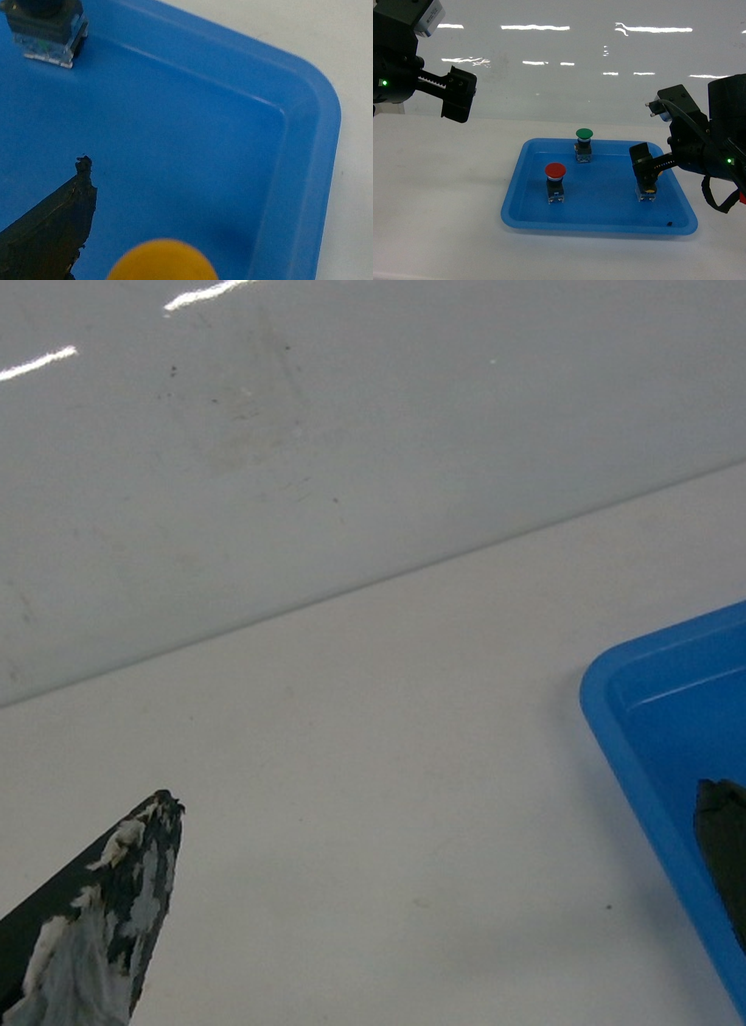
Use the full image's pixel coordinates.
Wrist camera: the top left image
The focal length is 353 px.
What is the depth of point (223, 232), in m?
0.193
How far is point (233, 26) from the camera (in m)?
0.271
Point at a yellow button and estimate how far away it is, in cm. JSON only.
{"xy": [160, 276], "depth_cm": 10.8}
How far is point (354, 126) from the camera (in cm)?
24.4
